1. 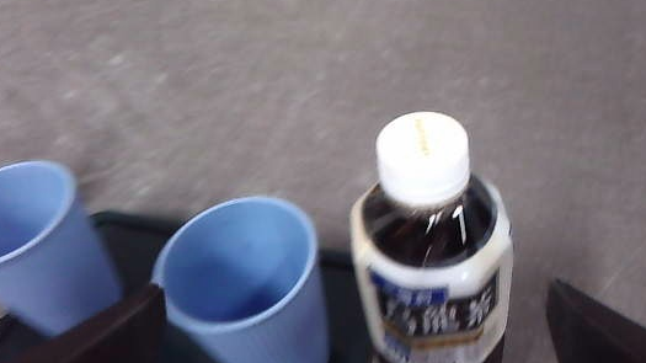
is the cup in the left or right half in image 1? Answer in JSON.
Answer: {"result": "left"}
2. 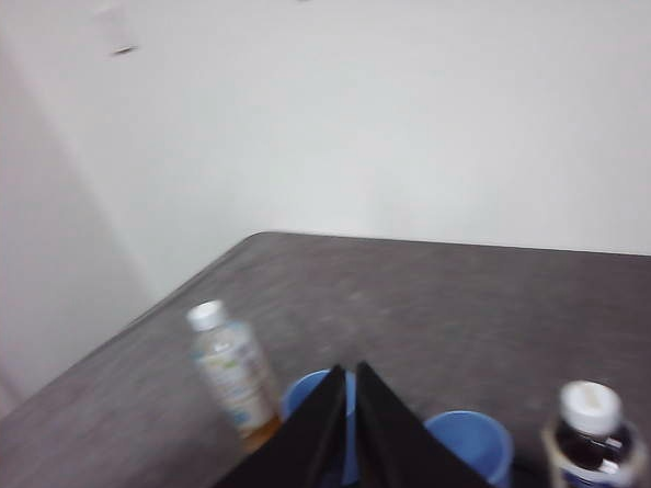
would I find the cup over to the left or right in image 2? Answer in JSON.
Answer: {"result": "right"}
